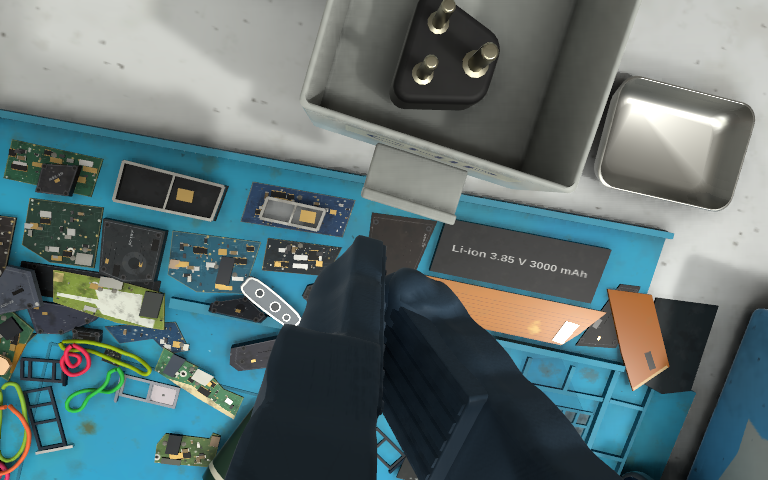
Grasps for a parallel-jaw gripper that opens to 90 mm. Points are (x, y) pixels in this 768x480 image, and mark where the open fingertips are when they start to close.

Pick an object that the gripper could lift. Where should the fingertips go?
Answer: [[645, 219], [682, 73]]

